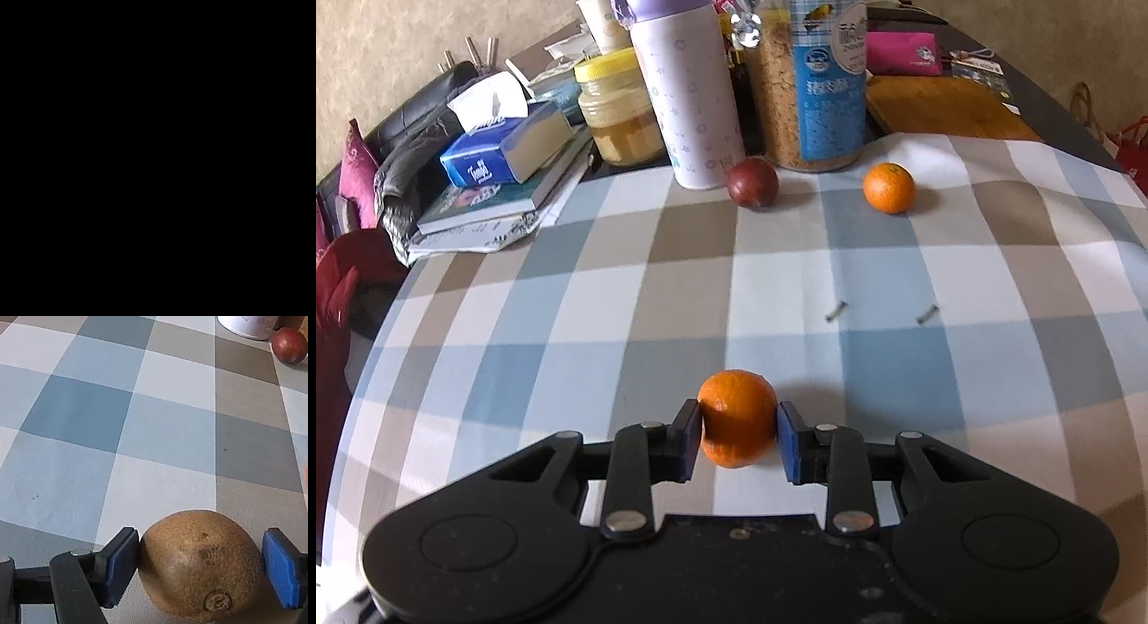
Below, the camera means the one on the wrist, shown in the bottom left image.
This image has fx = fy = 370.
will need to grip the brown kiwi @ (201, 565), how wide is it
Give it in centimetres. roughly 4.9 cm
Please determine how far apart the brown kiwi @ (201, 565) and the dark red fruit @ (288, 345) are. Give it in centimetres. roughly 28.1 cm
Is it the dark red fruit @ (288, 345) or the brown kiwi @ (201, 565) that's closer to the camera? the brown kiwi
